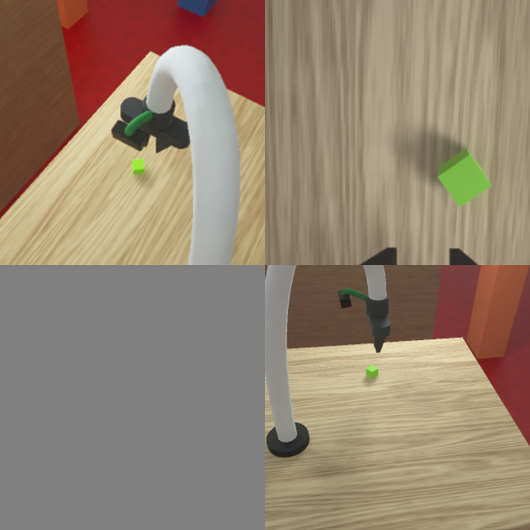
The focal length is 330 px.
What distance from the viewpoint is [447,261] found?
23.4cm

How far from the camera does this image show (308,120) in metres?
0.233

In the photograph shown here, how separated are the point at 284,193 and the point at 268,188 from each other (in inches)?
0.48

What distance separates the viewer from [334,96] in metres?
0.228

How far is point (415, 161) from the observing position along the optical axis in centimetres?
22.7

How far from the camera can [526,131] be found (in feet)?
0.697

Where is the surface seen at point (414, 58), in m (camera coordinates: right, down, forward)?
(0.011, -0.049, 0.217)

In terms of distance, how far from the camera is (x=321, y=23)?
222 millimetres

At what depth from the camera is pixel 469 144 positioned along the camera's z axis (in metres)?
0.220

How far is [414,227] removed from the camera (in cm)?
23.4

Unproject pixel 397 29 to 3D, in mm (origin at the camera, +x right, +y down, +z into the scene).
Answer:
(0, -67, 215)

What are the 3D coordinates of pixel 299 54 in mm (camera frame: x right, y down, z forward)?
(-64, -52, 227)

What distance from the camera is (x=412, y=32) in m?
0.214
